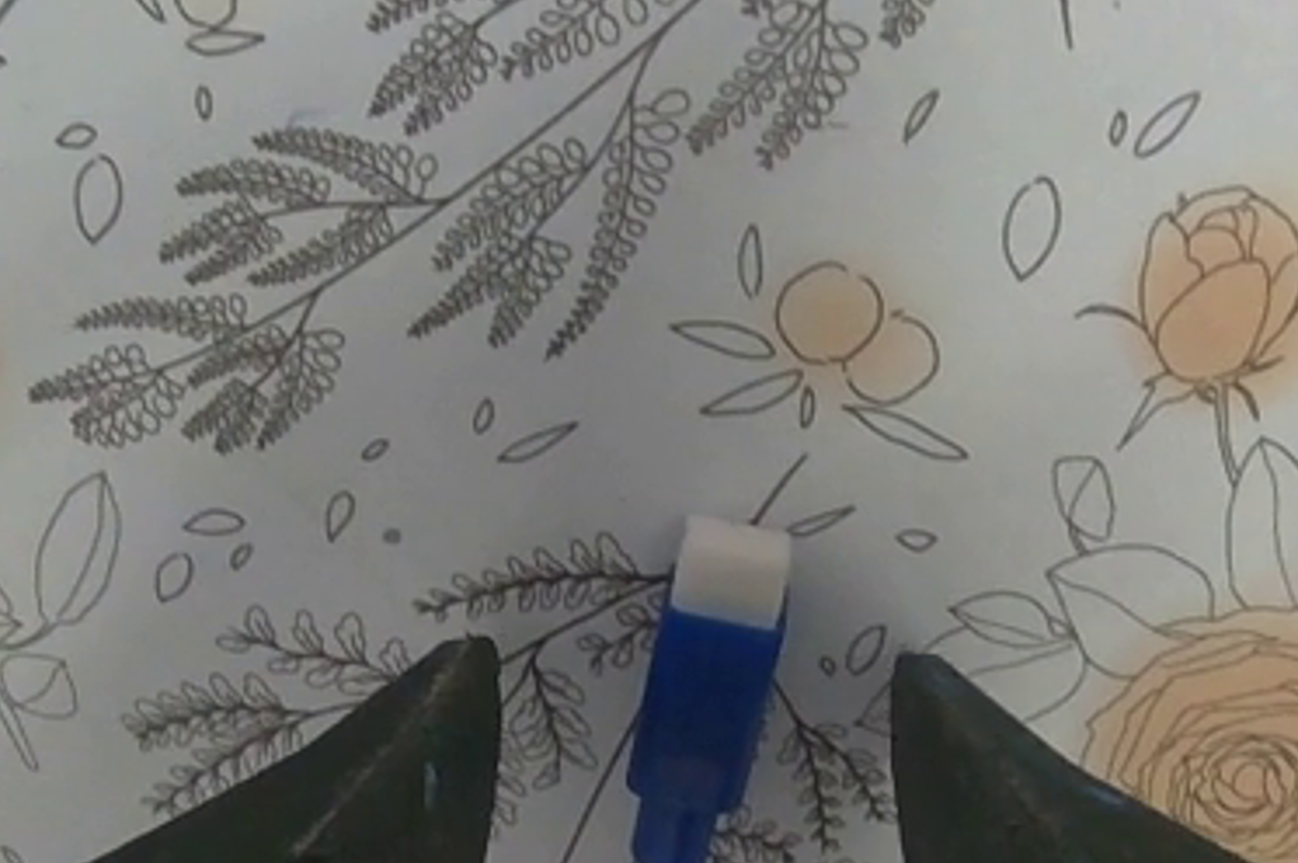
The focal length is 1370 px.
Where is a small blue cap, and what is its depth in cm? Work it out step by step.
Location: (704, 708)
Edge pixels: (639, 724), (755, 750)
Apparent size = sqrt((755 - 639)^2 + (750 - 724)^2) = 119 px
Actual size ≈ 1.2 cm
Depth = focal length * actual size / apparent size = 1370 * 1.2 / 119 = 13.8 cm
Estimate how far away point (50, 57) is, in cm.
13.3
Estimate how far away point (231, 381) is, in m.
0.144
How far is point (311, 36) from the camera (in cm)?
13.0
